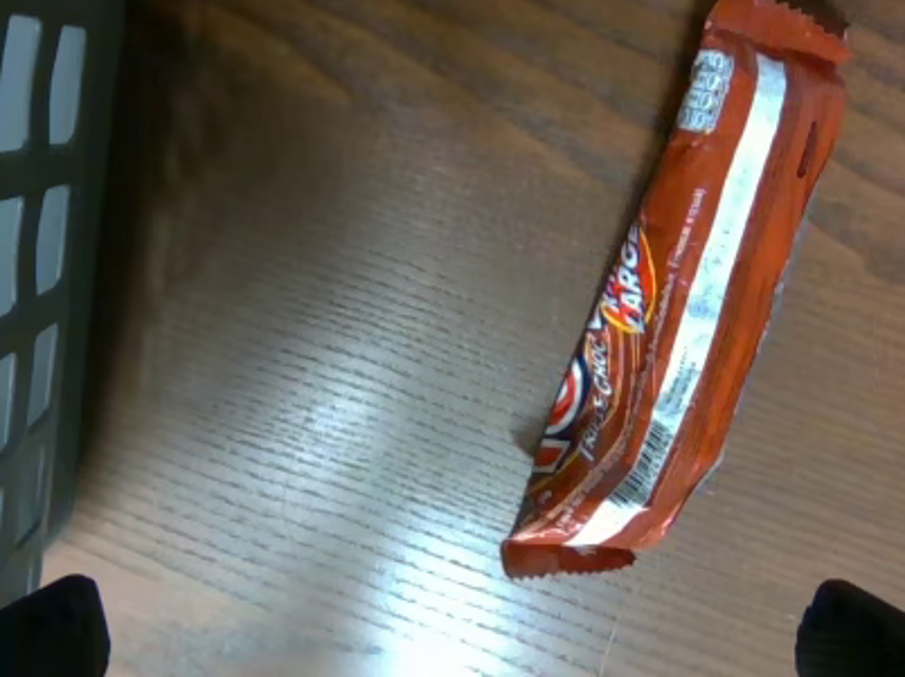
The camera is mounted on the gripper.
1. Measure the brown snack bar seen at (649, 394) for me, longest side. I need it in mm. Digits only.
165
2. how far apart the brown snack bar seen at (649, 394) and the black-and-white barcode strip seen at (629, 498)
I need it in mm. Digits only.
30
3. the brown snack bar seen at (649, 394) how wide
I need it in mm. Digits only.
44
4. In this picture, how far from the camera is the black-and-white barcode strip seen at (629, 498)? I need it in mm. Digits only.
209
